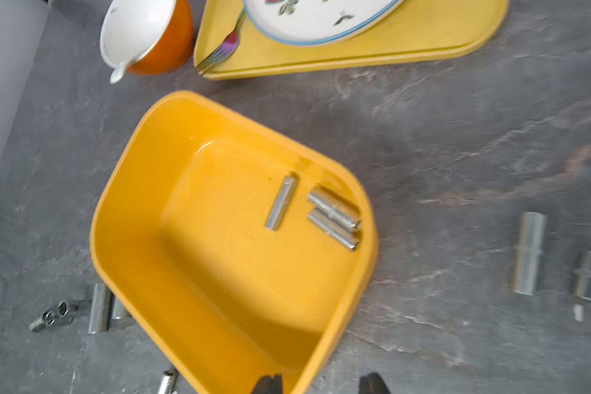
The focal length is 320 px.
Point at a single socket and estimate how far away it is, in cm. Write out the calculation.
Location: (281, 203)
Endpoints: (270, 229), (293, 176)
Span in pixels = √((293 − 270)² + (229 − 176)²) = 58 px
Physical span ≈ 4.7 cm
Distance from the camera = focal length × physical span ÷ span in pixels = 320 × 4.7 ÷ 58 = 25.9 cm
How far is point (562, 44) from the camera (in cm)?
22.6
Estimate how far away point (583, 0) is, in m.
0.227
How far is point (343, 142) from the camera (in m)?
0.280
